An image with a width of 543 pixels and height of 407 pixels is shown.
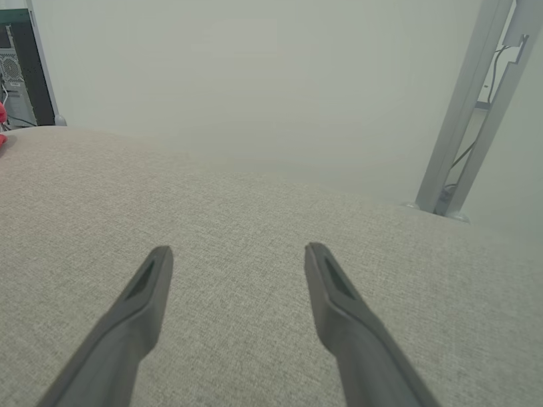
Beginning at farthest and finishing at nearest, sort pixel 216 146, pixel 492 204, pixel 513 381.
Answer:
1. pixel 216 146
2. pixel 492 204
3. pixel 513 381

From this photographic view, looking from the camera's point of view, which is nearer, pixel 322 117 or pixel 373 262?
pixel 373 262

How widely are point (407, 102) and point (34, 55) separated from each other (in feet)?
4.592

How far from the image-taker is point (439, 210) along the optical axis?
570 millimetres

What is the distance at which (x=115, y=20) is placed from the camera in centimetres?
67.9

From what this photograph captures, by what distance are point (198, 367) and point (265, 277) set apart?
0.215 ft

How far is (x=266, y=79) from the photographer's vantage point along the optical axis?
59.7 cm

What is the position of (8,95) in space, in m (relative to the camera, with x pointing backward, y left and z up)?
(-1.215, 1.049, 0.439)

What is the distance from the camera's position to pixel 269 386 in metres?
0.128

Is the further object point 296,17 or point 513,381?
point 296,17

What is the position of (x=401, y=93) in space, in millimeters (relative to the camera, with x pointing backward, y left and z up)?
(-521, -190, 163)

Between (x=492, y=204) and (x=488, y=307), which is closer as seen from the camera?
(x=488, y=307)

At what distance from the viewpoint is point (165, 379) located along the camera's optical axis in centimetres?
12.6

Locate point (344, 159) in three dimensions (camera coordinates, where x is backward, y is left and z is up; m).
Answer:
(-0.595, -0.124, 0.076)

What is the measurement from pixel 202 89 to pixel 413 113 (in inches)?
15.13

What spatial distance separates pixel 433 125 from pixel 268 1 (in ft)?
1.055

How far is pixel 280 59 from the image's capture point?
1.882 feet

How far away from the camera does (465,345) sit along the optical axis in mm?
159

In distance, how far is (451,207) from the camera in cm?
55.8

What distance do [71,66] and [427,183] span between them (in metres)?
0.840

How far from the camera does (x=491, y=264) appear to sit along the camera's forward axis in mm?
224

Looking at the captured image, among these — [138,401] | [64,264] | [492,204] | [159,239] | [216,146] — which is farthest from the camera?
[216,146]

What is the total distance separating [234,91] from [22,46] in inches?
43.21
